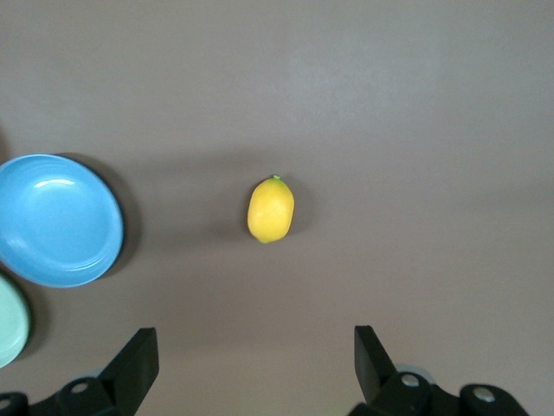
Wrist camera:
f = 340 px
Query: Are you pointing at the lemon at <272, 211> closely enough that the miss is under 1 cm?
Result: no
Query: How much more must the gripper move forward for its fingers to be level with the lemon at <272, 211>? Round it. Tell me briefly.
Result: Around 28 cm forward.
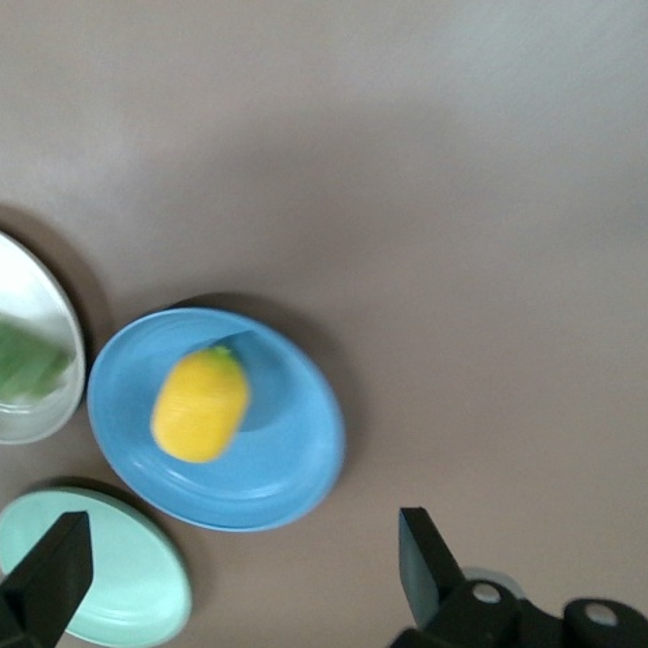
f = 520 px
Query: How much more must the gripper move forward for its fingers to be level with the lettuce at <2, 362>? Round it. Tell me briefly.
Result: Around 27 cm forward.
